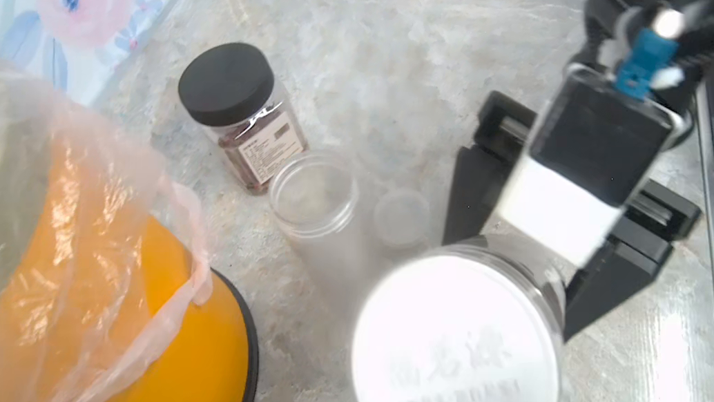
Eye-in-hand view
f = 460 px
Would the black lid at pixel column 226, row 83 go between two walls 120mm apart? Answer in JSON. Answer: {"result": true}
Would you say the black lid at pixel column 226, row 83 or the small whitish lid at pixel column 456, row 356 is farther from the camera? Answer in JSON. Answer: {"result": "black lid"}
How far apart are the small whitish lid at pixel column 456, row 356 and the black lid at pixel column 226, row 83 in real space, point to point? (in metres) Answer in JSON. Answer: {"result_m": 0.36}
